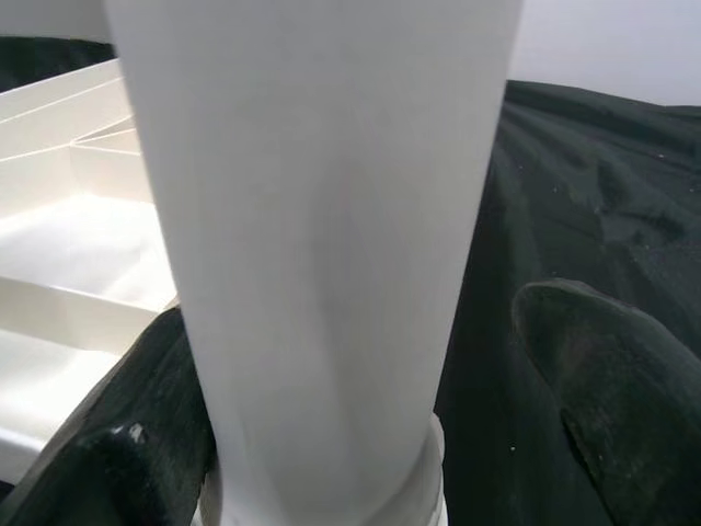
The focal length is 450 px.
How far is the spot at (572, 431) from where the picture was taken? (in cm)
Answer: I'd estimate 7.5 centimetres.
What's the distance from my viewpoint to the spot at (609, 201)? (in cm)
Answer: 40.7 centimetres.
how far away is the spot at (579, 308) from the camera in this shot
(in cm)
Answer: Estimated at 7.8 centimetres.
